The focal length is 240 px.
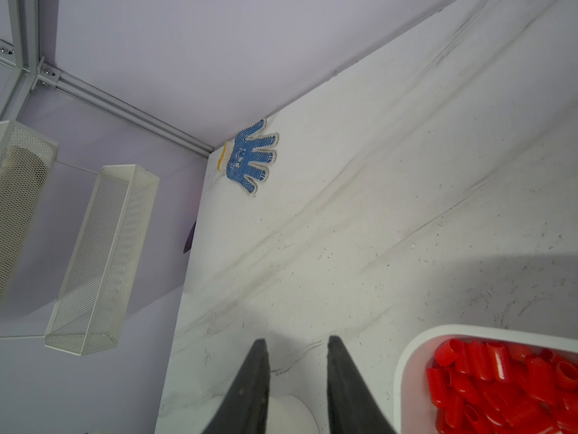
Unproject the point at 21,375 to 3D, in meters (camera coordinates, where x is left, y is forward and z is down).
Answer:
(0.503, 0.473, 0.278)

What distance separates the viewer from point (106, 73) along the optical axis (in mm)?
523

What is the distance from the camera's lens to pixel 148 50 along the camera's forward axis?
453 mm

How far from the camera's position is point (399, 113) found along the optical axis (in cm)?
30.5

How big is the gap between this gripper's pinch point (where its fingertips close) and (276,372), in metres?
0.299

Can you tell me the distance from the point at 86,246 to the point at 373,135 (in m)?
0.605

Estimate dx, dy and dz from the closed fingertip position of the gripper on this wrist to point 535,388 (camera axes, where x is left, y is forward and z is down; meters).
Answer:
(-0.156, 0.059, 0.054)

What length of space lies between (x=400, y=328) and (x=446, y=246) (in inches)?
3.51

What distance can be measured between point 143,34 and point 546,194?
0.588 metres

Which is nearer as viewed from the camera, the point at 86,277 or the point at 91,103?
the point at 86,277

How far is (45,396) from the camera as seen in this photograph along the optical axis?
49.2 centimetres

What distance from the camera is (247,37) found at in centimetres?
40.3

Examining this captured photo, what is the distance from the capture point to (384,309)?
10.32 inches

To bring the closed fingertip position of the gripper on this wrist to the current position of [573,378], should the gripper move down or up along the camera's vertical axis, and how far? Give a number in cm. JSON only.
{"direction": "down", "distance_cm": 4.4}

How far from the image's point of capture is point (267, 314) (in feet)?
1.283

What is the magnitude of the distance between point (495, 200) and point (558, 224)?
4.3cm

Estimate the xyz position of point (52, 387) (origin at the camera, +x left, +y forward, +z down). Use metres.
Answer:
(0.470, 0.498, 0.316)

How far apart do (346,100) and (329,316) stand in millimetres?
298

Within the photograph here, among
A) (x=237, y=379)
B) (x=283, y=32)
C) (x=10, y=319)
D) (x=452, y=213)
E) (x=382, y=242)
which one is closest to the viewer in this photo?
(x=237, y=379)

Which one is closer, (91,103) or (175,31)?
(175,31)

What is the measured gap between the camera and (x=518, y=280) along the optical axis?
0.631ft

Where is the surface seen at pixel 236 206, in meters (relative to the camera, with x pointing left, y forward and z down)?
(0.116, 0.543, -0.023)

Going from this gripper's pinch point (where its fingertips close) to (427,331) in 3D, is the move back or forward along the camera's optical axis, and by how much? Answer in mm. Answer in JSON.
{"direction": "forward", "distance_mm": 77}

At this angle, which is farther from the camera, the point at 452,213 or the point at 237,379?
the point at 452,213

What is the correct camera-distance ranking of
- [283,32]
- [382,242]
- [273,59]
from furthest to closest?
[273,59] > [283,32] > [382,242]

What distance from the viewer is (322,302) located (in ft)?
1.053

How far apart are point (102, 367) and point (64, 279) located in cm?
20.5
